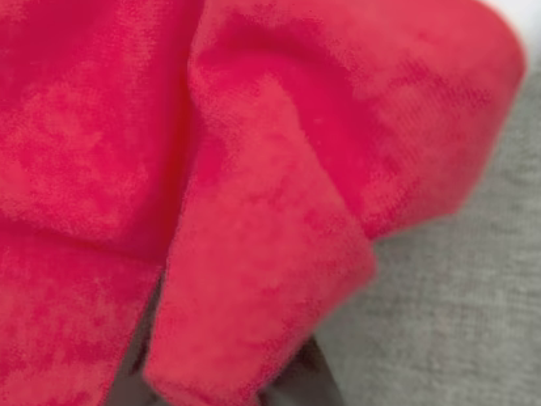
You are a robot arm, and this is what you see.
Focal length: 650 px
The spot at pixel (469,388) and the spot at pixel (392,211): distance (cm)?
Around 2.8 cm, point to point.
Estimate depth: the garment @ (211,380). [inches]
Approximately 2.9 in.
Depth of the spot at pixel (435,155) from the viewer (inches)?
It's about 3.3 in away.
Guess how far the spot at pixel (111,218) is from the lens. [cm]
The spot at pixel (111,218) sits about 9.4 cm away.
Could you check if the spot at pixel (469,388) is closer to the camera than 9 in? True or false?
true
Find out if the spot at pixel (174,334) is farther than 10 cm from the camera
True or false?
false
